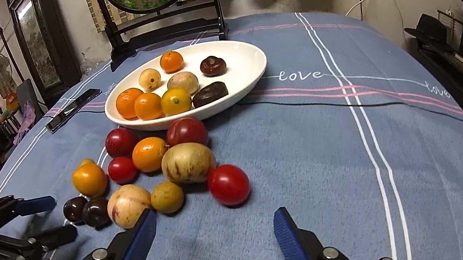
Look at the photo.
In the wrist camera image, does the tan speckled fruit near (129, 200) need to be moved right or left to be at the white plate near (247, 61)?
(A) left
(B) right
(B)
Given that the red tomato near (228, 181) won't move, must the tan speckled fruit near (129, 200) go left or right to reach it?
(A) right
(B) left
(A)
To land on the white plate near (247, 61), should the tan speckled fruit near (129, 200) move up or down on screen?
(A) down
(B) up
(B)
The white plate near (247, 61) is staying where it is; to get the red tomato near (228, 181) there, must it go farther from the camera or closer to it?
(A) farther
(B) closer
(A)
Considering the gripper fingers open to 0.02 m, is the red tomato near (228, 181) too wide to fit between them?
(A) Yes
(B) No
(A)
From what you can see on screen, is the red tomato near (228, 181) up or down from the white plate near (247, 61)?
(A) down
(B) up
(A)
The tan speckled fruit near (129, 200) is staying where it is; to get the white plate near (247, 61) there, must it go farther from the camera or closer to it?
(A) farther
(B) closer
(B)
